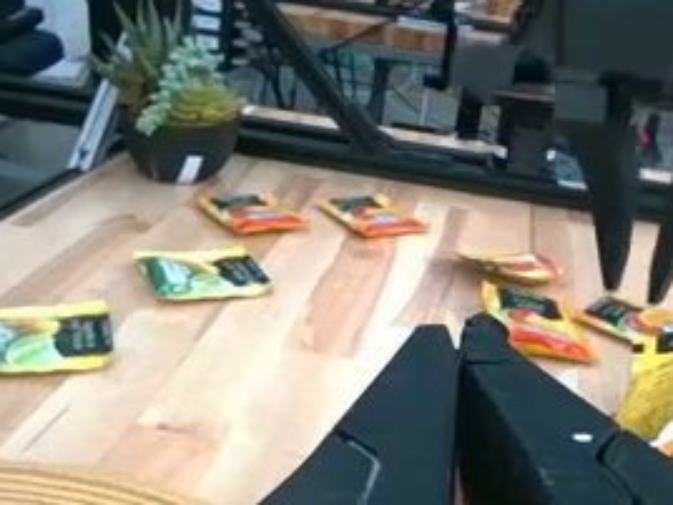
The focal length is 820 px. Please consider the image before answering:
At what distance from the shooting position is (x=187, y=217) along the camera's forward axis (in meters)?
0.629

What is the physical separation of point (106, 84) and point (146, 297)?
0.916 feet

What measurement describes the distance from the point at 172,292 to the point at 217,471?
0.165m

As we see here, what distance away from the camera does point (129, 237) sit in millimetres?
584

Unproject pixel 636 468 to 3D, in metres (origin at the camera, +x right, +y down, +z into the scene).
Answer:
(0.025, 0.018, 0.067)

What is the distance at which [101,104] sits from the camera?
709 mm

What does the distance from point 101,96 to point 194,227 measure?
17.9cm

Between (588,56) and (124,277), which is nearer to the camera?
(588,56)

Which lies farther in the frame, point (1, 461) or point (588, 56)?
point (1, 461)

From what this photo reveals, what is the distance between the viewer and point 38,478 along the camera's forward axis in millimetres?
350

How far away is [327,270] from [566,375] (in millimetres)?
182

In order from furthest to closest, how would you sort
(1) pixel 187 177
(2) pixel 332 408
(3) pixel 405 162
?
1. (3) pixel 405 162
2. (1) pixel 187 177
3. (2) pixel 332 408

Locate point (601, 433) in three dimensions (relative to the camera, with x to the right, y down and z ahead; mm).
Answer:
(24, 16, 74)

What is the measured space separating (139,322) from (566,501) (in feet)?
1.424

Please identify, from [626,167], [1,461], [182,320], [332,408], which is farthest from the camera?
[182,320]

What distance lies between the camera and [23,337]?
44.0cm

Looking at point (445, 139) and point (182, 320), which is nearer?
point (182, 320)

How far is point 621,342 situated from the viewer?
0.508 metres

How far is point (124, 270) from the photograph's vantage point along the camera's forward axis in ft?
1.764

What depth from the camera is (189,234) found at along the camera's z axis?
599 millimetres

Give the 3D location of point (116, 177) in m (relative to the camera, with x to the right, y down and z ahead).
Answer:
(-0.182, -0.063, 0.696)

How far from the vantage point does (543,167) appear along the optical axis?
76.3 centimetres

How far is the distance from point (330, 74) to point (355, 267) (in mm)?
247
